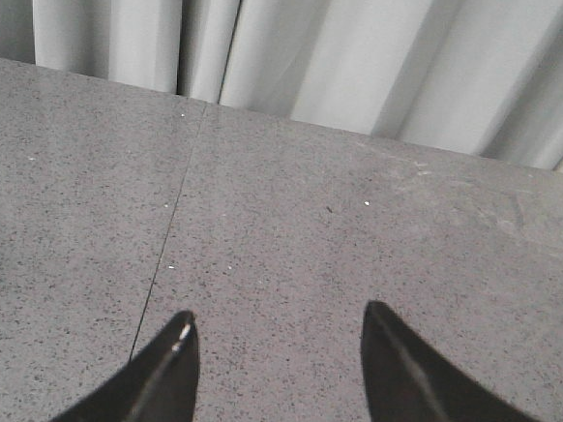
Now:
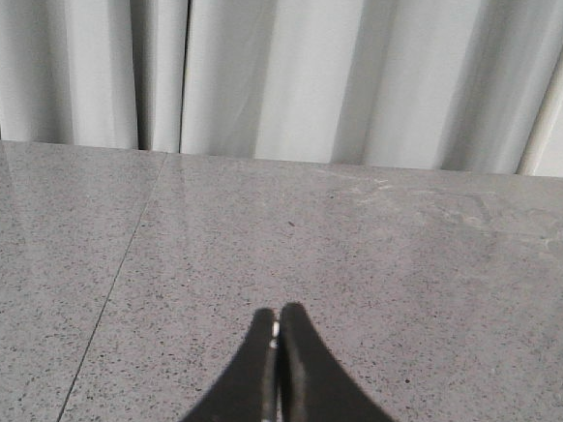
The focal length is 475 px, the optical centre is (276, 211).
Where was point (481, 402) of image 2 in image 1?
out of view
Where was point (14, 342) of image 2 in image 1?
[67, 323]
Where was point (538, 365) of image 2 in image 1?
[550, 400]
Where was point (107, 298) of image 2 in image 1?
[153, 281]
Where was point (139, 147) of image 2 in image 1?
[177, 92]
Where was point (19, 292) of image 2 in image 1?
[68, 265]
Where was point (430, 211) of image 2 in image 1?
[466, 209]
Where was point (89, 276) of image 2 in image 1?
[134, 252]
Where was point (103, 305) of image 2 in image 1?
[150, 289]
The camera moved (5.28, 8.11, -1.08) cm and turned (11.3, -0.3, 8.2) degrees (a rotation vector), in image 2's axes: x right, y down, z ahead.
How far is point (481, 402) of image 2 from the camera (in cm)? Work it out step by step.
In image 1: out of view, so can't triangulate
Depth by eye ≈ 34.3 cm
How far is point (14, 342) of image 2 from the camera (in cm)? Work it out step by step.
In image 1: (67, 323)
Lens distortion: small
Without the rotation = (67, 323) rotated by (-11.3, 0.3, -8.2) degrees = (81, 459)
Shift in y = 459 - 342 = 117 px
Pixels from centre = 459 - 211 = 248 px
Depth = (focal length × move down - pixels from centre × move ahead) / shift = (475 × 8.11 - 248 × (-1.08)) / 117 = (3852.25 - (-267.84)) / 117 = 4120.09 / 117 = 35.2 cm
